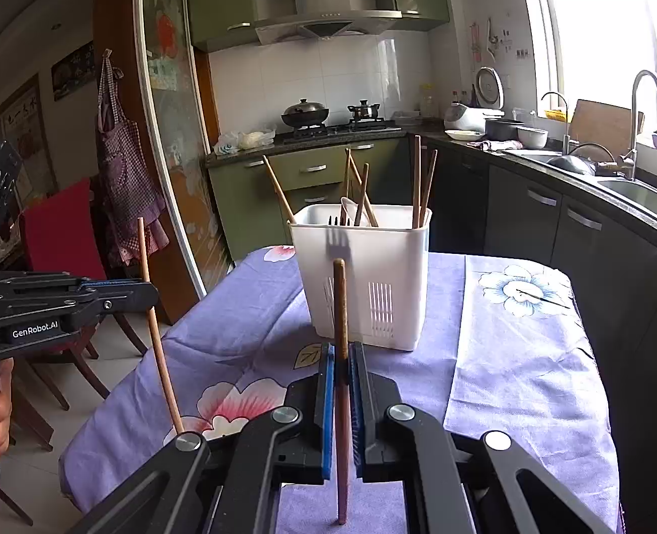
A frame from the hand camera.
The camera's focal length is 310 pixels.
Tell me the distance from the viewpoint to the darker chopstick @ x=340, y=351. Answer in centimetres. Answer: Roughly 12.0 cm.
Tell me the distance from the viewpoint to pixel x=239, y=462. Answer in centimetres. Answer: Roughly 6.0 cm.
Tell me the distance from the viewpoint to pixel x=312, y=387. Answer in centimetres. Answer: Roughly 9.7 cm.
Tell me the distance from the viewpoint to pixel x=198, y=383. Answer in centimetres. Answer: Roughly 34.6 cm.
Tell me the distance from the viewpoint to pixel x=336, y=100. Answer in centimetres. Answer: Roughly 213.9 cm.
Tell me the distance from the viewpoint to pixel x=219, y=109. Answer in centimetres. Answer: Roughly 205.5 cm.
